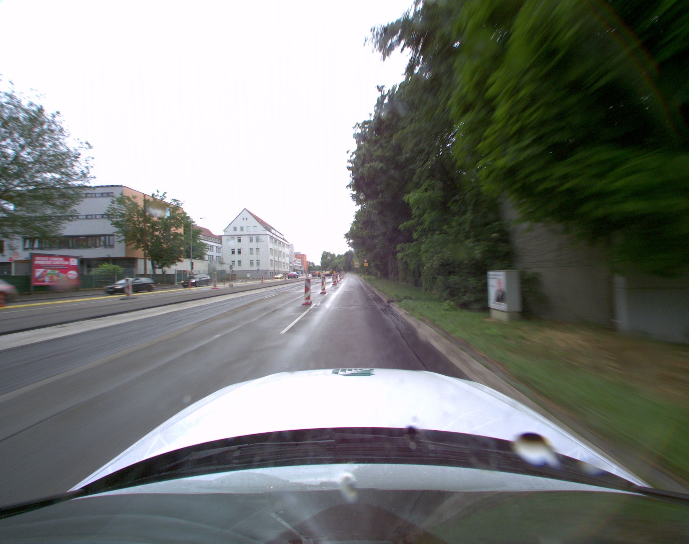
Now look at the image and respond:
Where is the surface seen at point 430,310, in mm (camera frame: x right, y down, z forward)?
(2542, 1250, 8099)

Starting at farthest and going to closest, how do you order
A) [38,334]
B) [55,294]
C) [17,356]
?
[55,294]
[38,334]
[17,356]

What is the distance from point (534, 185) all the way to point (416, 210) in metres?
8.33

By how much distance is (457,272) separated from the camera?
8918mm

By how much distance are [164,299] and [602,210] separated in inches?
710

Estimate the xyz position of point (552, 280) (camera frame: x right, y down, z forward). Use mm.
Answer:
(5576, 274, 7087)

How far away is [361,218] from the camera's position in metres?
26.9

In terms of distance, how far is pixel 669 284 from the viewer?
530 centimetres

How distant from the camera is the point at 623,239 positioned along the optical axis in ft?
14.3

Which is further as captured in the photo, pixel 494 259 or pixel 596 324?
pixel 494 259

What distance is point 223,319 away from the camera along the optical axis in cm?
867

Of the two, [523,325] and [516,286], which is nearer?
[523,325]

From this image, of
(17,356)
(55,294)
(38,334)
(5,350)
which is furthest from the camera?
(55,294)

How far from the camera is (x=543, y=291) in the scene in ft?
23.8

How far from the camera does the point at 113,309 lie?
1091 cm

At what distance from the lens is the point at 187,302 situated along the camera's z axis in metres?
14.1

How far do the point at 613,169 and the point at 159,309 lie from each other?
1492 centimetres

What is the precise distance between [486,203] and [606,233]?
153 inches

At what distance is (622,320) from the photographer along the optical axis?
5597 mm

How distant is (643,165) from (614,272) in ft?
5.85

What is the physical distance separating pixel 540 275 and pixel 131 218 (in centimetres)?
4366

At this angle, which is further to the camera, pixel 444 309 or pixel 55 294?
pixel 55 294

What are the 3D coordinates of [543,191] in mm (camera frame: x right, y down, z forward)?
(3359, -1348, 4455)
